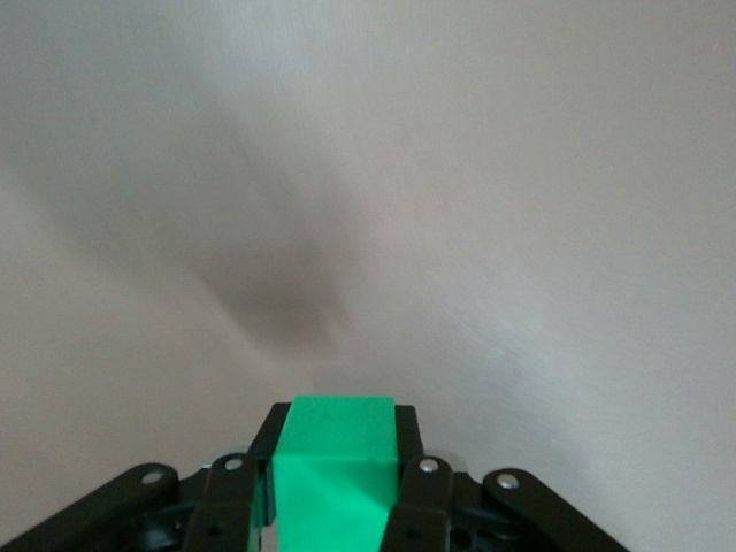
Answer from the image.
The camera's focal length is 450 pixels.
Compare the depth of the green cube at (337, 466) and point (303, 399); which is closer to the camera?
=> The green cube at (337, 466).
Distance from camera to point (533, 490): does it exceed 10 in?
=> No.
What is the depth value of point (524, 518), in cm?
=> ~9.6 cm.
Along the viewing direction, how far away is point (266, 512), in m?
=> ~0.125 m.
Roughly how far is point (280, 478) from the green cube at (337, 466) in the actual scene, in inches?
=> ~0.6 in.
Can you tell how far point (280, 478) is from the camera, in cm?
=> ~12.2 cm.
